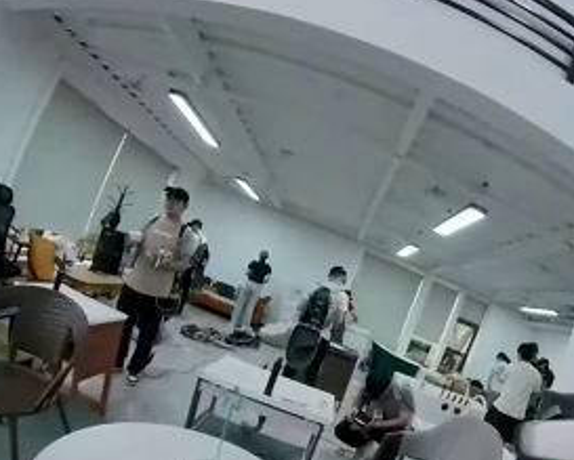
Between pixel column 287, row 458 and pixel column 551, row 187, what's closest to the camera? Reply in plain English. Of the two, pixel column 287, row 458 and pixel column 551, row 187, the one nearest the camera is pixel column 287, row 458.
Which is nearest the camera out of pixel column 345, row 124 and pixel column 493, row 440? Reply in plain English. Measured from the camera, the closer of pixel column 345, row 124 and pixel column 493, row 440 is pixel column 493, row 440.
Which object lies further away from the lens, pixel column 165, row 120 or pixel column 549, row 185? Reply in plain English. Depth comparison of pixel column 165, row 120 and pixel column 549, row 185: the farther is pixel column 165, row 120.
